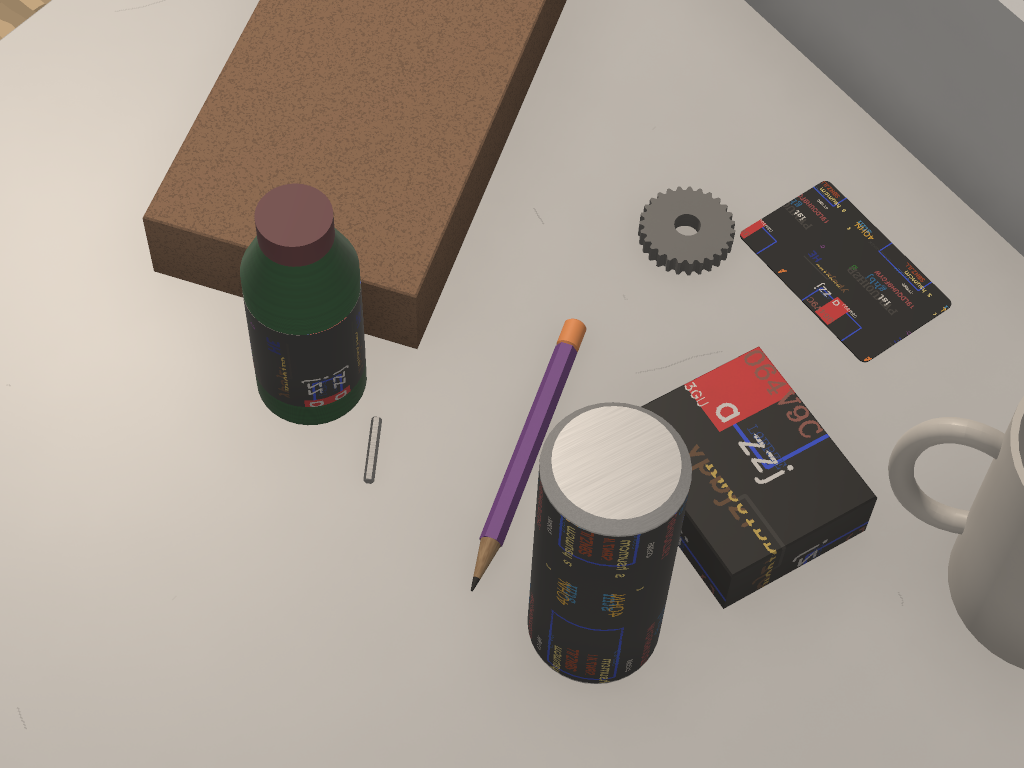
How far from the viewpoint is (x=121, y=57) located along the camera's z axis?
3.151 feet

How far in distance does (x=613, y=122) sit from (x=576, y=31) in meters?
0.058

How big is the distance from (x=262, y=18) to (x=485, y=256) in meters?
0.151

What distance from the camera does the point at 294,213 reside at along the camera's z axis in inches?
30.28

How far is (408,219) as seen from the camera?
2.832ft

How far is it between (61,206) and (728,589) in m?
0.351

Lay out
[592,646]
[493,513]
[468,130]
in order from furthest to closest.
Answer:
[468,130], [493,513], [592,646]

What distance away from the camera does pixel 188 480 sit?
84.0 cm

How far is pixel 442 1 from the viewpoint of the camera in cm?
92.9

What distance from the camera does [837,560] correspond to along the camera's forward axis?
0.829 m

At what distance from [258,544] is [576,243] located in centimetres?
20.3

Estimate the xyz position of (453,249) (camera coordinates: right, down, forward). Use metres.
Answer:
(-0.026, -0.059, 0.891)

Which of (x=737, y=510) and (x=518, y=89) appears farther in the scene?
(x=518, y=89)

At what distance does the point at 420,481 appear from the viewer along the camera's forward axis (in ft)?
2.766

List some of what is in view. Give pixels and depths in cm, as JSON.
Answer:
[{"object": "mug", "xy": [979, 530], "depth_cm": 77.7}, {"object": "card", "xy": [845, 271], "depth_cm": 90.4}]

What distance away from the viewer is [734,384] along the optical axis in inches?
32.95

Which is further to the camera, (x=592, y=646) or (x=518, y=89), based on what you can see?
(x=518, y=89)

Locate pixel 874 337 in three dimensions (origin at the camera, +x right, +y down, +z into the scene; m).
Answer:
(0.159, -0.020, 0.886)
